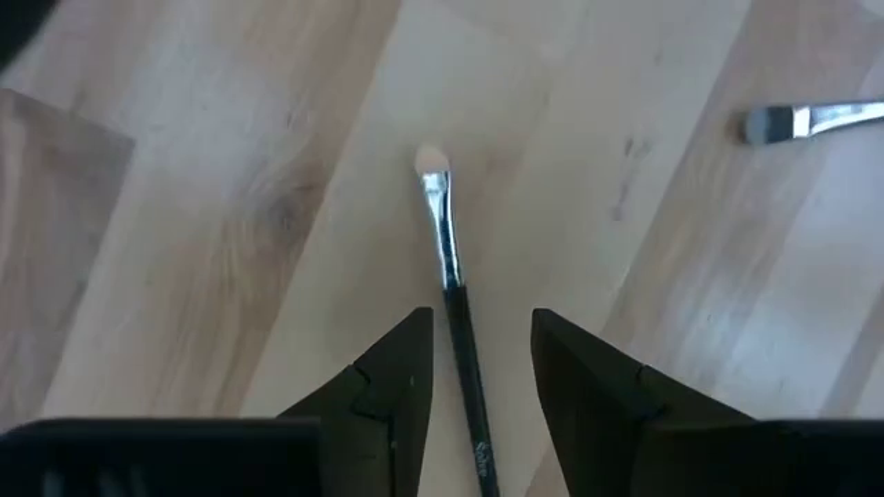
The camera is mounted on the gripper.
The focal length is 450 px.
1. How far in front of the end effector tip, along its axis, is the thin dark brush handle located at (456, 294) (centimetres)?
The thin dark brush handle located at (456, 294): 1.4 cm.
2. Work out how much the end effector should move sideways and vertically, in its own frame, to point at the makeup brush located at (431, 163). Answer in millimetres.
The alignment correction needed for the makeup brush located at (431, 163) in the gripper's frame is 14 mm left and 37 mm up.
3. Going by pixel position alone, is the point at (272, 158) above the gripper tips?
Yes.
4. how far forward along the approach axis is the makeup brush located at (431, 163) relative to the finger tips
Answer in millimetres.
21 mm along the approach axis.
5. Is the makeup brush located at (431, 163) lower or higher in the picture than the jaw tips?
The makeup brush located at (431, 163) is higher in the picture.
